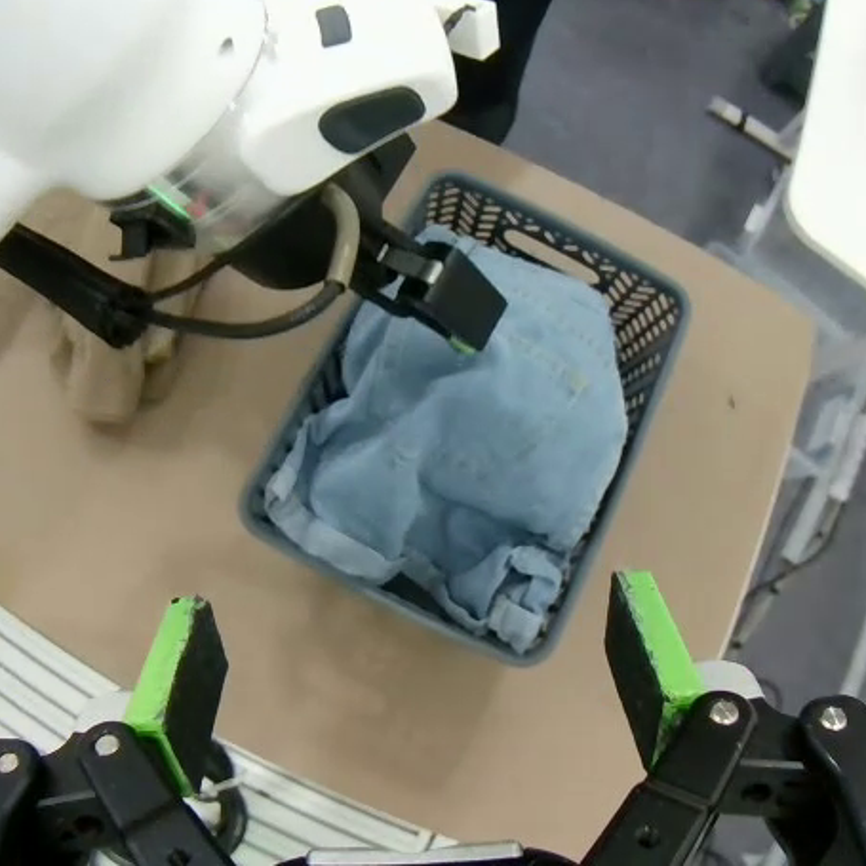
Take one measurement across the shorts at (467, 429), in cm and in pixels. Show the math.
True size ≈ 18.9 cm
Endpoints: (341, 371), (604, 492)
Size in the image = √((604 − 341)² + (492 − 371)²) = 289 px
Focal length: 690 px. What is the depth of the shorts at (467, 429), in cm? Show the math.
Distance = focal length × true size / size in the image = 690 × 18.9 / 289 = 45.1 cm
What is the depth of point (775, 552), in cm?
157.4
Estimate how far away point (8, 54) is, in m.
0.121
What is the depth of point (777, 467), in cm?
61.2
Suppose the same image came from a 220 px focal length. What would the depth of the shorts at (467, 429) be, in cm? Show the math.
Distance = focal length × true size / size in the image = 220 × 18.9 / 289 = 14.4 cm
